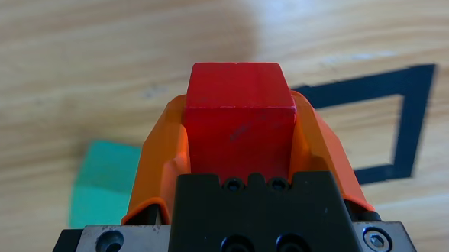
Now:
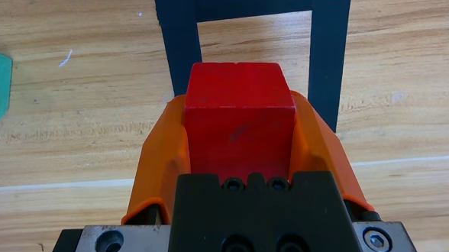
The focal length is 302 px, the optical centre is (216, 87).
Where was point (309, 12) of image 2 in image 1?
[399, 96]
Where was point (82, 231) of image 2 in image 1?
on the gripper
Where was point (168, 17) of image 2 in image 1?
hidden
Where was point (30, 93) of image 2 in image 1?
hidden
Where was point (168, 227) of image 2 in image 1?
on the gripper
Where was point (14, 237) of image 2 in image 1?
out of view
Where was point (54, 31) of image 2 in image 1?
hidden
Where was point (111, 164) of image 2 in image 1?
hidden
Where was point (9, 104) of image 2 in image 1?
hidden
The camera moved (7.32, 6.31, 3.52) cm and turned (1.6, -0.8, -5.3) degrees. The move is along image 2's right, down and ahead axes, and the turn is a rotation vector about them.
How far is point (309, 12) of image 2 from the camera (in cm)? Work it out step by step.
Same point in image 1: (399, 96)
Lens distortion: small
With the camera's turn undone = (399, 96) rotated by (-1.6, 0.8, 5.3) degrees = (403, 122)
Disparity in y = 122 − 12 = 110 px
Pixels from centre = 122 − 87 = 35 px
Depth = (focal length × move down − pixels from centre × move ahead) / disparity = (302 × 6.31 − 35 × 3.52) / 110 = (1905.62 − 123.2) / 110 = 1782.42 / 110 = 16.2 cm
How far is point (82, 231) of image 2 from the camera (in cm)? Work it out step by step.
Same point in image 1: it moves with the camera, so can't triangulate
Depth by eye ≈ 7.6 cm
